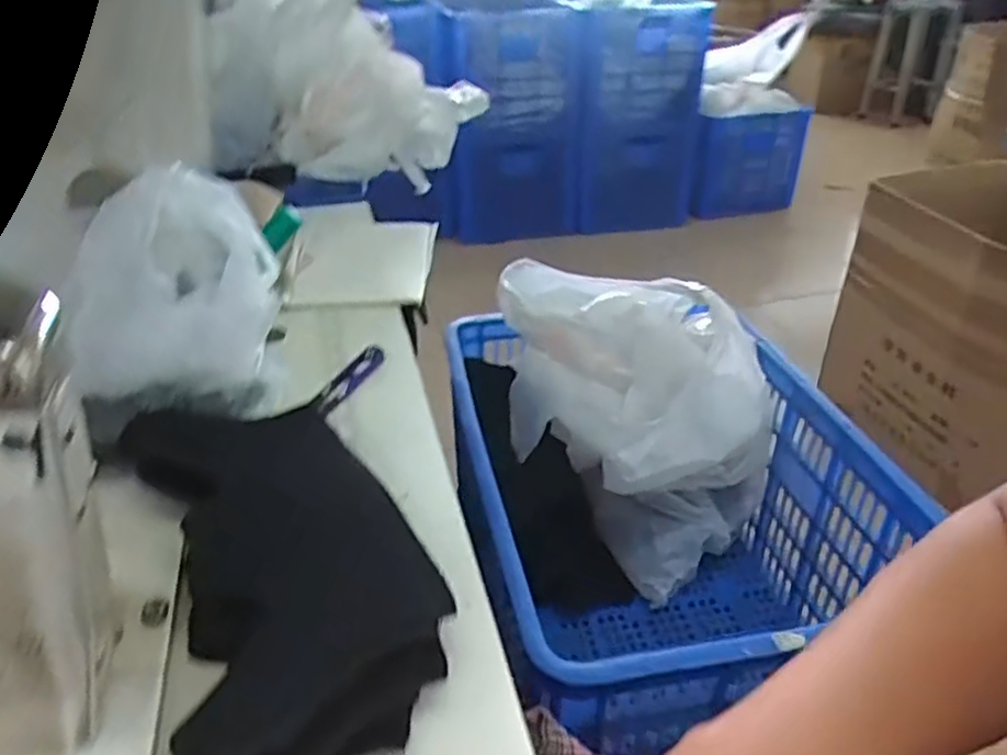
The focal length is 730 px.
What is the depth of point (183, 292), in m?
0.42
